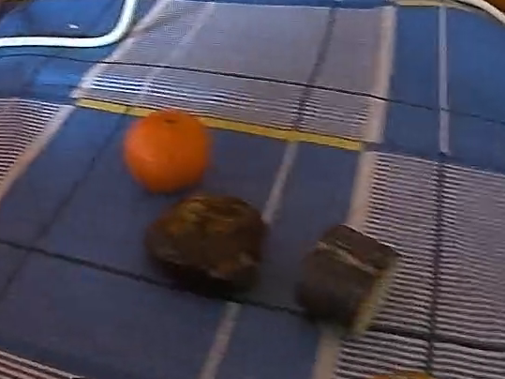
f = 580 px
Q: width of the dark wrinkled fruit at (204, 242)? In mm, please.
A: 46 millimeters
